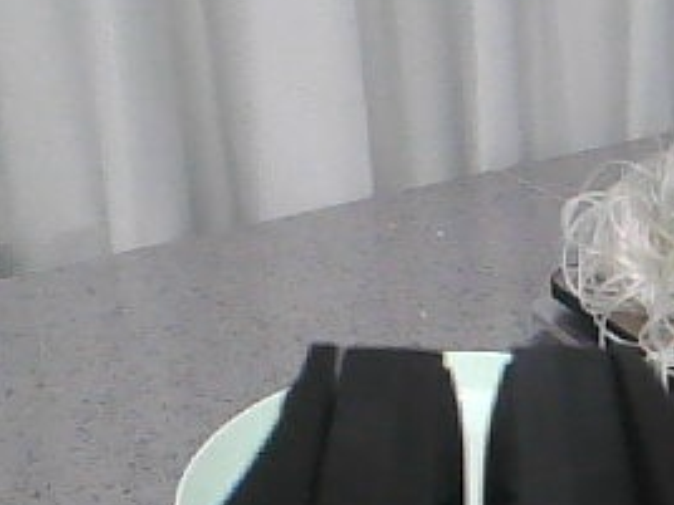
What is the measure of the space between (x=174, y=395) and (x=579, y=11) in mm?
467

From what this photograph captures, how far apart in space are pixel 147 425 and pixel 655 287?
0.231 meters

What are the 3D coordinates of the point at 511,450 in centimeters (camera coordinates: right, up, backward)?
(1.4, -1.6, -9.7)

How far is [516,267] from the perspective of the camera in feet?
2.296

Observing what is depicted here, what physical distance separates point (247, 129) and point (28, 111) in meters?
0.139

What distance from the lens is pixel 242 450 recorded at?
1.623 ft

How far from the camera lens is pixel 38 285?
0.760m

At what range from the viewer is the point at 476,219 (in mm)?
784

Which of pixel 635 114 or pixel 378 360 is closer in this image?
pixel 378 360

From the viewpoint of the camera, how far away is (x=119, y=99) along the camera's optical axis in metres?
0.764

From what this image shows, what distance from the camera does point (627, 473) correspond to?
0.093 metres

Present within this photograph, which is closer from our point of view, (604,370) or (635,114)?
(604,370)

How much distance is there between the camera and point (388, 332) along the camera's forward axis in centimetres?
63.3

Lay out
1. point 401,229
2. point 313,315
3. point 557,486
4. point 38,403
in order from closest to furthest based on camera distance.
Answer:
1. point 557,486
2. point 38,403
3. point 313,315
4. point 401,229

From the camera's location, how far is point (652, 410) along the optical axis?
98 millimetres

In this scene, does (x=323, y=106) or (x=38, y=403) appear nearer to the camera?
(x=38, y=403)

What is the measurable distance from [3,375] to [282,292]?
0.498 ft

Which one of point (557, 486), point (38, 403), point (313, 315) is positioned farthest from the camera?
point (313, 315)

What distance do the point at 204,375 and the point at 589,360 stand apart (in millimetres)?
508

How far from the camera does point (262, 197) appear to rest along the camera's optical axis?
2.779 ft

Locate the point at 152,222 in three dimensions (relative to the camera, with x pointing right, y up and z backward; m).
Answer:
(-0.116, 0.020, -0.801)

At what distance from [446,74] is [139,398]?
0.379m

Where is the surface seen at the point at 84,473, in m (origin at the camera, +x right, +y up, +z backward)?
(-0.102, -0.090, -0.534)
